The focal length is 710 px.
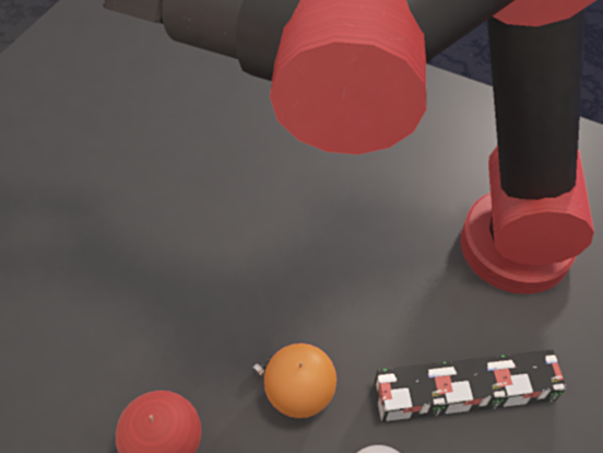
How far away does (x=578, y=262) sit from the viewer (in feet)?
2.781

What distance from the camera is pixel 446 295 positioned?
2.688ft

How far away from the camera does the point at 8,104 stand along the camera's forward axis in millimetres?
983

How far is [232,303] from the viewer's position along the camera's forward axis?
811mm

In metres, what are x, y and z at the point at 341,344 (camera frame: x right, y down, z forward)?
(0.044, 0.130, 0.783)

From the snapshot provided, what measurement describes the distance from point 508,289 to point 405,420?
20.1cm

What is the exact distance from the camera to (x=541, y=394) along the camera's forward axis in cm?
72.3

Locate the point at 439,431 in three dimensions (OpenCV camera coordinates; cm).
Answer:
(14.3, 21.1, 72.9)

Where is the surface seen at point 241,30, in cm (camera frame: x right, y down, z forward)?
(-4.0, -13.2, 47.6)

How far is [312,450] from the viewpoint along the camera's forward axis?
717mm

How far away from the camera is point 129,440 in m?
0.654

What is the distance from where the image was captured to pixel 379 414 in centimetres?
73.8

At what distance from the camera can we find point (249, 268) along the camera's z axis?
2.748ft

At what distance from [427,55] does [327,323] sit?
39.2 centimetres
